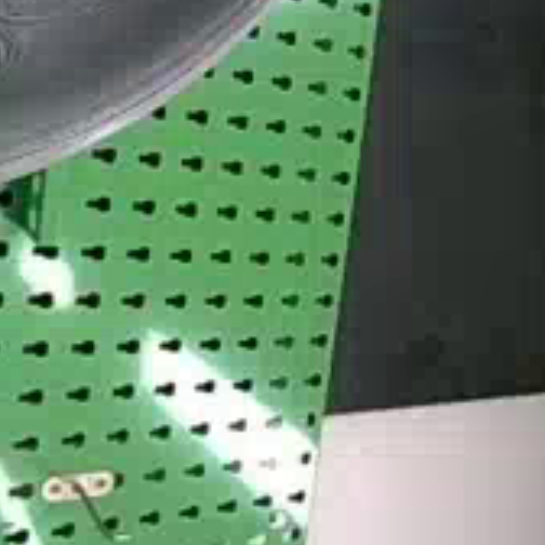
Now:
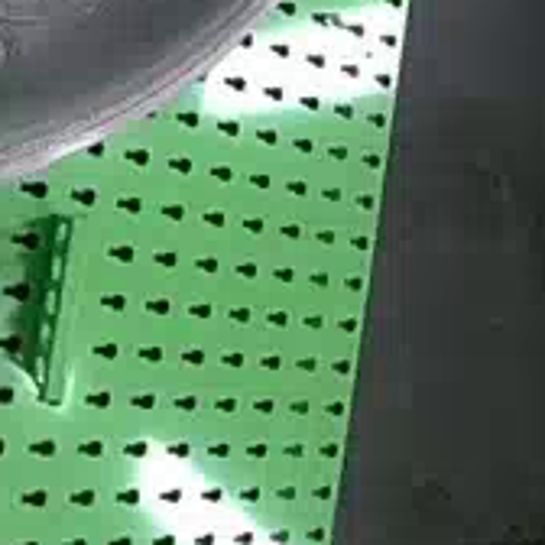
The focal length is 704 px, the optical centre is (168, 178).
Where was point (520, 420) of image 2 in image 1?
[512, 274]
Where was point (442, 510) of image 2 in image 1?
[436, 361]
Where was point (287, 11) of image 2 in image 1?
out of view
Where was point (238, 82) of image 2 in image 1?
out of view
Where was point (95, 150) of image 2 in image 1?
hidden
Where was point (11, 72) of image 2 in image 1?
moved
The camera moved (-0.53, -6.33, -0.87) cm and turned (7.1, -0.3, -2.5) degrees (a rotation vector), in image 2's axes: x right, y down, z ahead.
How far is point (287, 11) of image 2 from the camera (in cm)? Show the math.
In image 1: out of view, so can't triangulate
Depth by eye ~ 80.2 cm
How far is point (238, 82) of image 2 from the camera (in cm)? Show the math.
In image 1: out of view, so can't triangulate
Depth by eye ~ 78.4 cm
